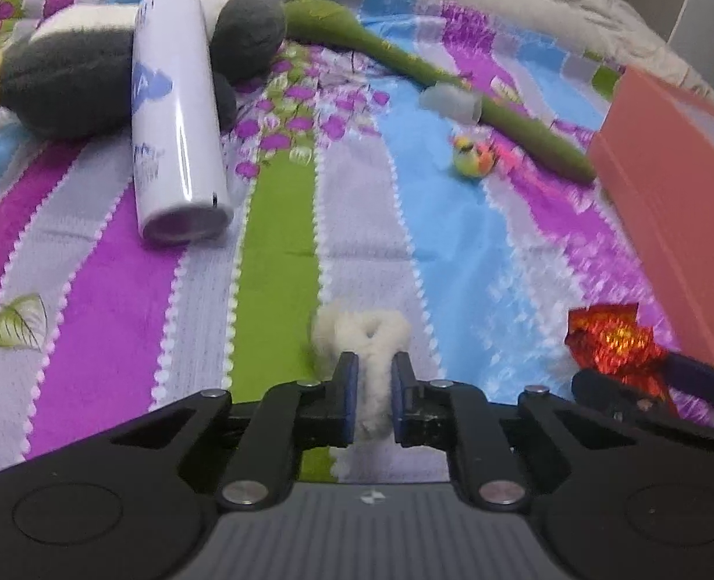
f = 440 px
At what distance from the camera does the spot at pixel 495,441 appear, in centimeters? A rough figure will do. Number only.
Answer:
7
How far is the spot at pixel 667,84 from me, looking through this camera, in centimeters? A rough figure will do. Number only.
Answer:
33
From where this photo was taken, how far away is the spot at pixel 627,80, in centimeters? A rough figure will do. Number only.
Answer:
34
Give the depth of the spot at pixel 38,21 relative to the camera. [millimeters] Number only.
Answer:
462
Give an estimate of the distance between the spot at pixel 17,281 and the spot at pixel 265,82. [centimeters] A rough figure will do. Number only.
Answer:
29
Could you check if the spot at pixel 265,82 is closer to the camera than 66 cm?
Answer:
Yes
